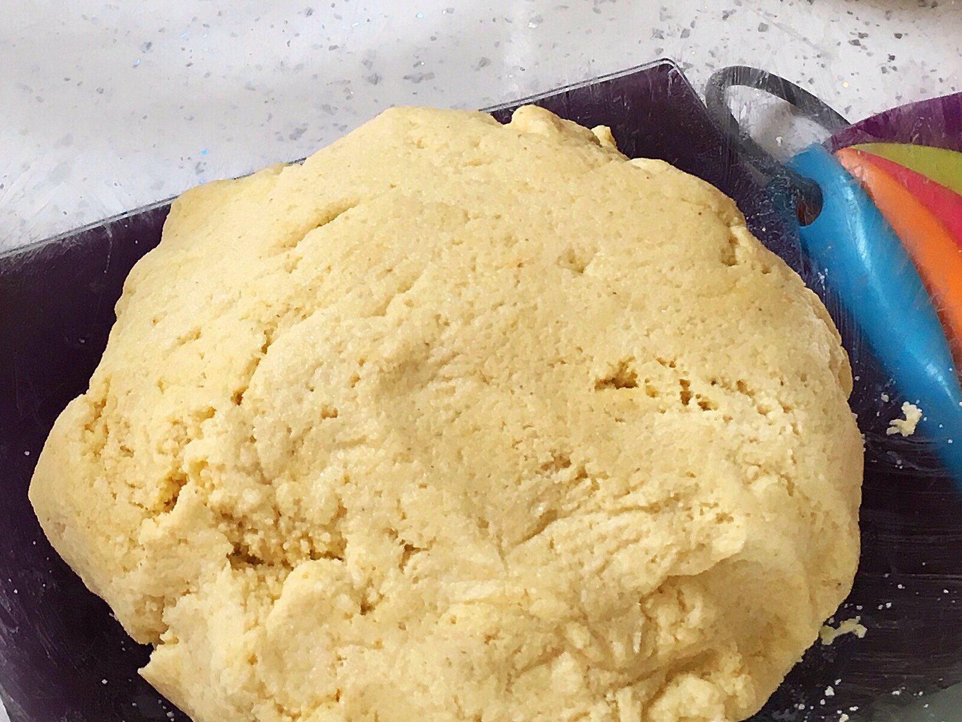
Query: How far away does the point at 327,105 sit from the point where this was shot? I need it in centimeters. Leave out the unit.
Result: 41.5
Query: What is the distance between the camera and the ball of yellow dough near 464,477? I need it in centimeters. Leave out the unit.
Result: 33.3
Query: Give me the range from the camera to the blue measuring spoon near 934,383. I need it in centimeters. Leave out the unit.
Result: 36.6
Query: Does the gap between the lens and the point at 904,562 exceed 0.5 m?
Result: no
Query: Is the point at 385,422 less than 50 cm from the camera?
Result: yes
